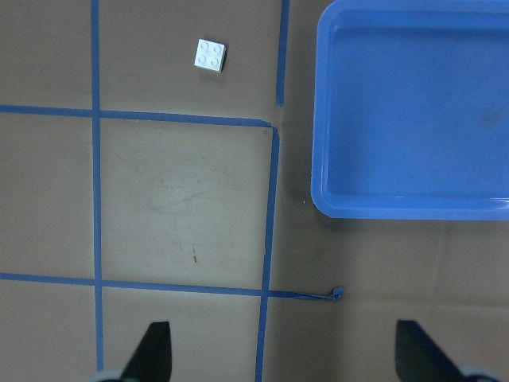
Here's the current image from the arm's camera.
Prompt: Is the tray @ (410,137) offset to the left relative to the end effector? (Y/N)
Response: N

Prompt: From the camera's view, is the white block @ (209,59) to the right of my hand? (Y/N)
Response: N

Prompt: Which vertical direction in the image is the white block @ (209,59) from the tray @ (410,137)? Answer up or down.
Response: up

